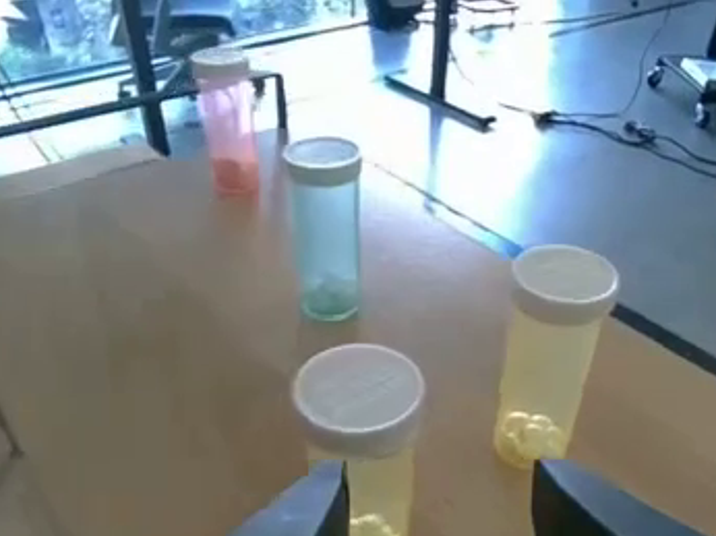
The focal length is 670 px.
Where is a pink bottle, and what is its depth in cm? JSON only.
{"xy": [220, 65], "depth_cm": 29.5}
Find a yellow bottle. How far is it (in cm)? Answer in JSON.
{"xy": [565, 278], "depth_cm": 16.5}
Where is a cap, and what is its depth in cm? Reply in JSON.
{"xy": [359, 385], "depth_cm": 13.8}
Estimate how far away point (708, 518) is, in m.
0.193
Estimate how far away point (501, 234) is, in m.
2.279
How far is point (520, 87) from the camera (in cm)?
332.6
